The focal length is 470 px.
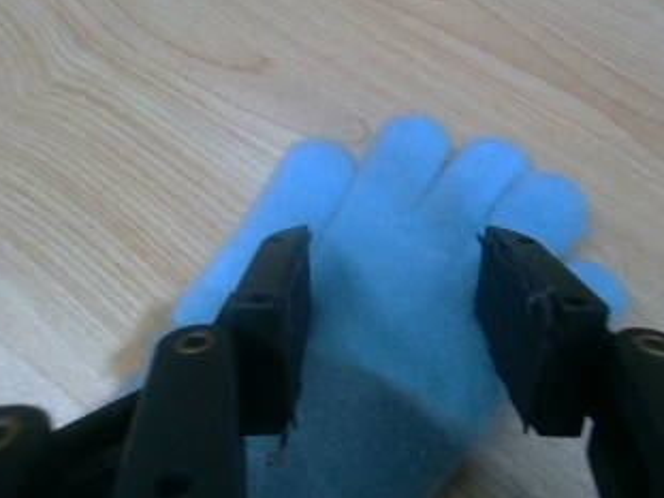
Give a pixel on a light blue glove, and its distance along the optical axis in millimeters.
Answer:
(421, 255), 95 millimeters

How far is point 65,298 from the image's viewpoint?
11.9 cm

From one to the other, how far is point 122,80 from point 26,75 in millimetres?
31

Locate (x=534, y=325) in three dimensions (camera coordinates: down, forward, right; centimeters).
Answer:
(1.2, 7.0, 3.1)

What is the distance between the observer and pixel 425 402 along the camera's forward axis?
0.268 ft

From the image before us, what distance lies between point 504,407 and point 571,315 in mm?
43

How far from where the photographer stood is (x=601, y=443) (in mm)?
64

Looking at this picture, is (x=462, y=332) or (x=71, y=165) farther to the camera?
(x=71, y=165)

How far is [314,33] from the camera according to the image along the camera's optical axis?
15.2 centimetres

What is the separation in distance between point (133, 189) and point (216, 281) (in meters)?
0.049

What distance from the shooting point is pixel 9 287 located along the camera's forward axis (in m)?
0.120

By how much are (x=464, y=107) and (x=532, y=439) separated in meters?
0.092

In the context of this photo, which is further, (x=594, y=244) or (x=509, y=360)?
(x=594, y=244)

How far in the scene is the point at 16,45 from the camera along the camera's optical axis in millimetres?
154

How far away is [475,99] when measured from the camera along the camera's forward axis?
13.9cm

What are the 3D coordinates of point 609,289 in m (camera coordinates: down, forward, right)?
(0.009, 0.101, 0.062)

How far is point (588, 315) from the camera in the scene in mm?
64

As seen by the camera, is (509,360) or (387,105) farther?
(387,105)
